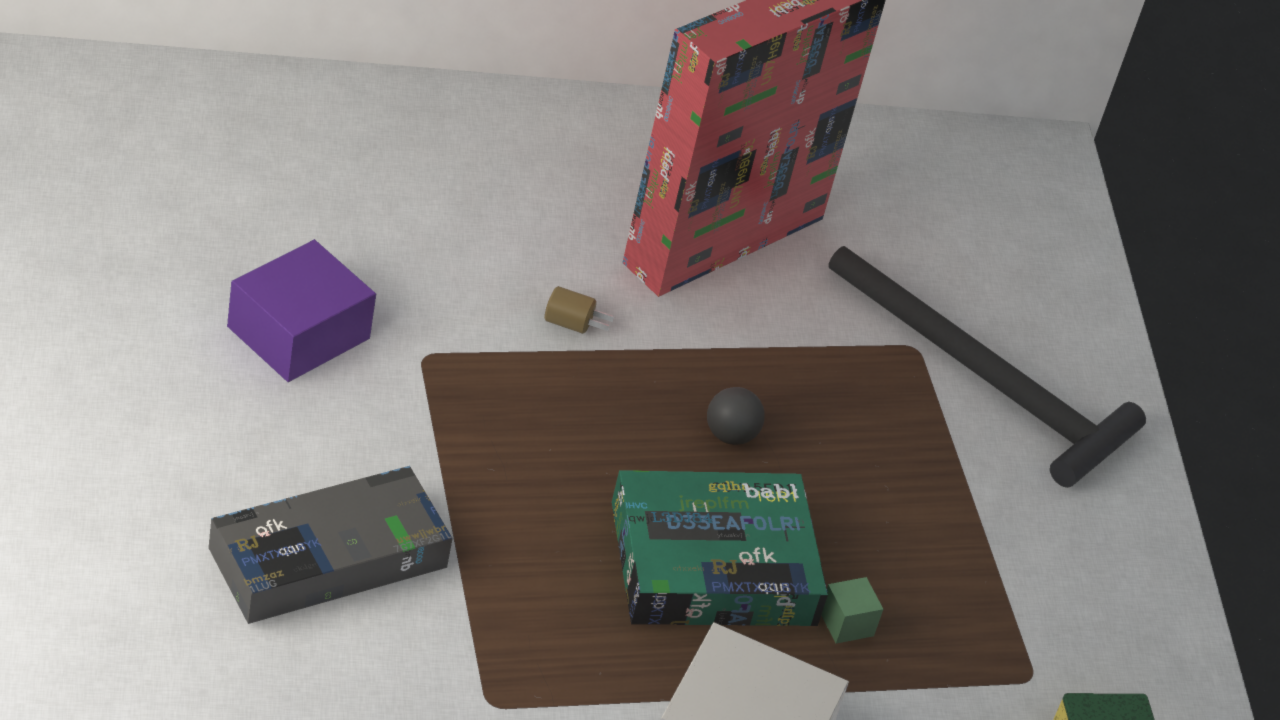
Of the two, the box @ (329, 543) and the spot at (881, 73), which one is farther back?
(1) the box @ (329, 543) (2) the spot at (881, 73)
2
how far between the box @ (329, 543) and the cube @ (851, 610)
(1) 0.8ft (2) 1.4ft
2
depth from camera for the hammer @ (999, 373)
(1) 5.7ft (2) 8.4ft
2
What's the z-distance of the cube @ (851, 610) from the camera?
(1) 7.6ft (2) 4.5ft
1
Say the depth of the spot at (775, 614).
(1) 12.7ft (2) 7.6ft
2
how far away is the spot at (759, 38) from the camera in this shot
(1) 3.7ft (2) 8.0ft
2
